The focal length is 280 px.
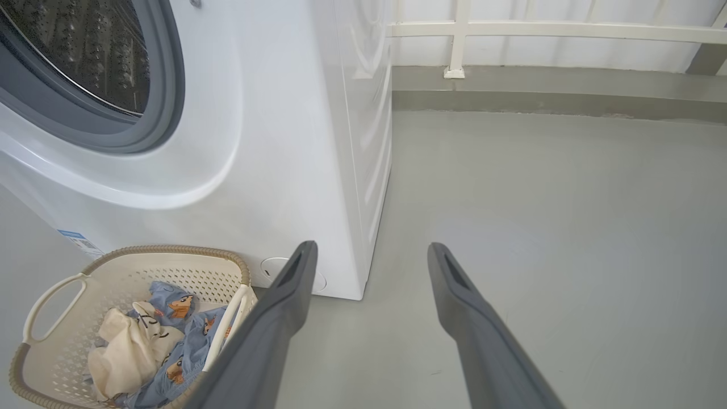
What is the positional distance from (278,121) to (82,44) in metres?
0.440

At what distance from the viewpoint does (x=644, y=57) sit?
2.981 ft

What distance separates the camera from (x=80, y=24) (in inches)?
16.49

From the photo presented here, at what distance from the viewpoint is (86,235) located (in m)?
0.477

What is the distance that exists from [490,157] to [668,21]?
688 millimetres

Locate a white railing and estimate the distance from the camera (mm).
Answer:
(460,34), 858 mm

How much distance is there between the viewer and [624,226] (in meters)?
0.541

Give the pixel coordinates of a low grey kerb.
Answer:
[539,91]

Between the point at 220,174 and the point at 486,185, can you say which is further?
the point at 486,185

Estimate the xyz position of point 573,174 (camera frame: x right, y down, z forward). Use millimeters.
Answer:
(513, -69, 670)

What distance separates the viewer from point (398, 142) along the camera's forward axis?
2.703 feet

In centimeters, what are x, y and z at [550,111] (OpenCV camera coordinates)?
(59.7, -29.0, 88.1)

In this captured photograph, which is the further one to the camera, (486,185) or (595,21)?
(595,21)

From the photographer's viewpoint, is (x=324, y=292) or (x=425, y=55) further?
(x=425, y=55)

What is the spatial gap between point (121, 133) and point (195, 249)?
18.4cm

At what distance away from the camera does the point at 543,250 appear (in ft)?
1.707

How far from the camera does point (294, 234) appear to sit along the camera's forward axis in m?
0.353

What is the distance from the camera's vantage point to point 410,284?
0.492m

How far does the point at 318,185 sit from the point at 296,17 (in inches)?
5.69
